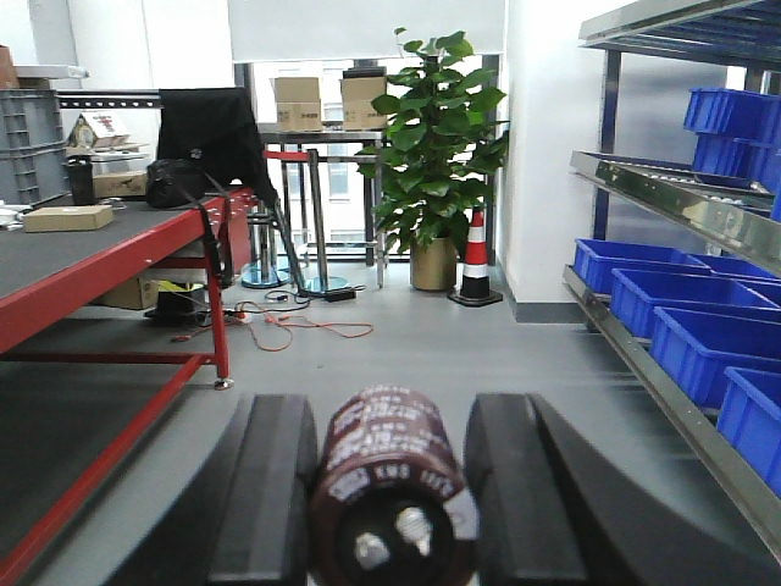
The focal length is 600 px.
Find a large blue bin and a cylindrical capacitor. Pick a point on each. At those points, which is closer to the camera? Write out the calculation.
Large blue bin: at (696, 344), depth ≈ 158.0 cm
Cylindrical capacitor: at (392, 509), depth ≈ 9.5 cm
Comparison: 9.5 < 158.0
Closer to the camera: cylindrical capacitor
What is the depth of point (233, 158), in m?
2.512
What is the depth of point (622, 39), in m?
2.218
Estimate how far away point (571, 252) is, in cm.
272.7
